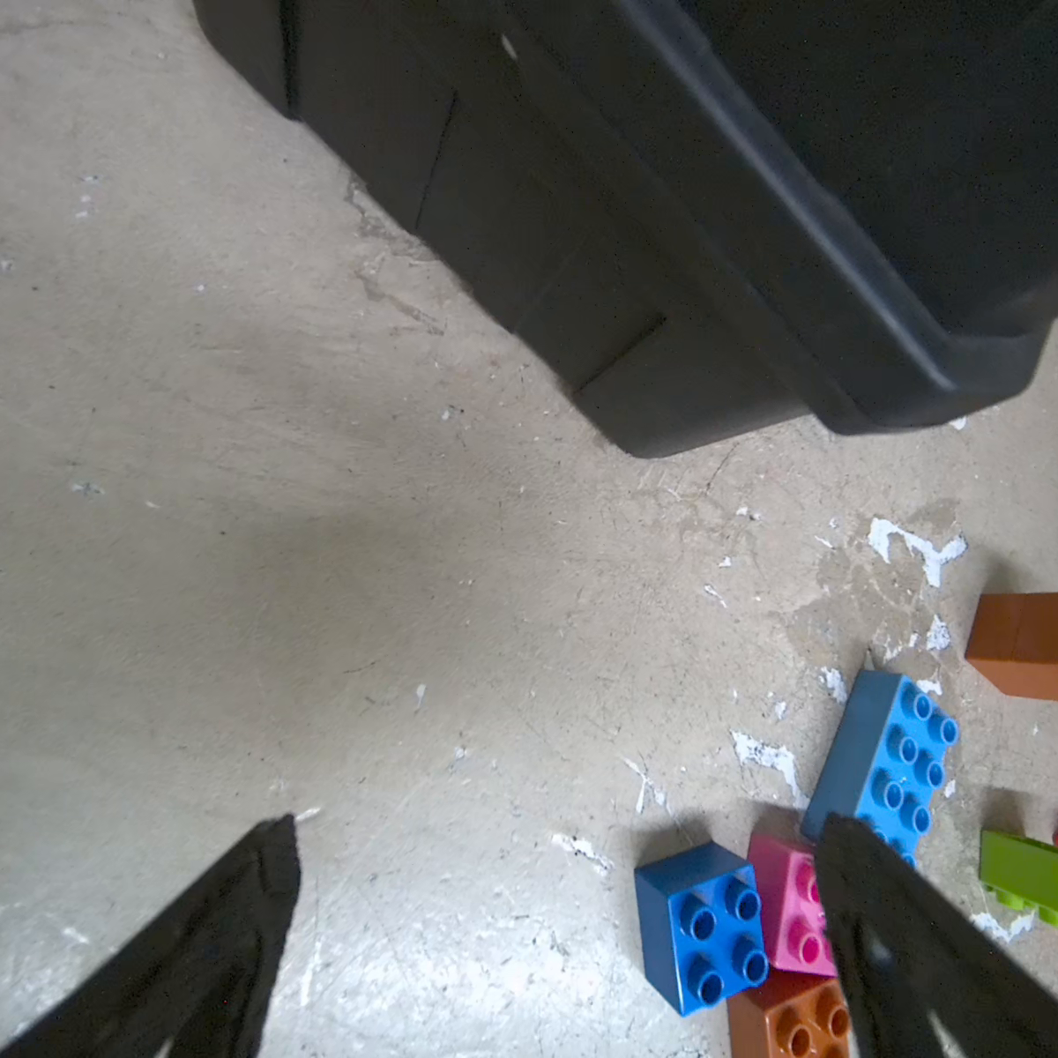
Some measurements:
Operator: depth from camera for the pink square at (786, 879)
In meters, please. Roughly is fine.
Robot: ~0.19 meters
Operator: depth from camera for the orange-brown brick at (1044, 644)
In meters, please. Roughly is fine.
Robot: ~0.24 meters
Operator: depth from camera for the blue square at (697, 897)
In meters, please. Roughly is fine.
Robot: ~0.17 meters
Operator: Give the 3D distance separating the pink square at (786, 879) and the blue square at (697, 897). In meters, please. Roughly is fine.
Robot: ~0.03 meters
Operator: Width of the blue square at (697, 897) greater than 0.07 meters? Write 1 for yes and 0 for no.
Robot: 0
